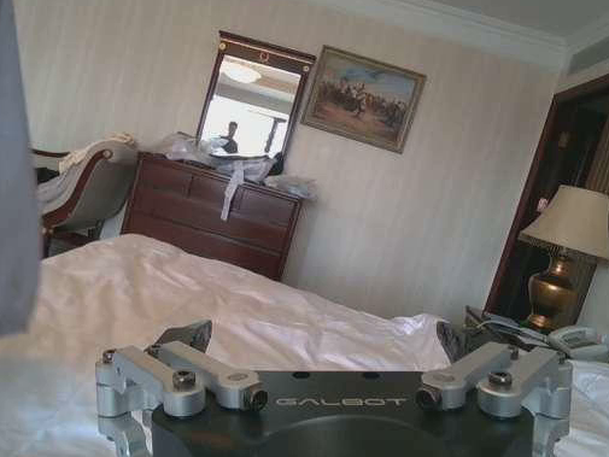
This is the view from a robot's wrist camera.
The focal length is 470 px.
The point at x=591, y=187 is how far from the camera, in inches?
Roughly 104.8 in from the viewpoint.
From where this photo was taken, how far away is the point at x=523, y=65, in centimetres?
It's 352.0 cm away.
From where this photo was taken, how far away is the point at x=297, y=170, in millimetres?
Around 3669 mm.
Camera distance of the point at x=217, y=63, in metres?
Close to 3.563 m.
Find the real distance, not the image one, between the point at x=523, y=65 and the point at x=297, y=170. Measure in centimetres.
188.0 cm or so.
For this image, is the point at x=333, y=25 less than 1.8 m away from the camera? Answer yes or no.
no
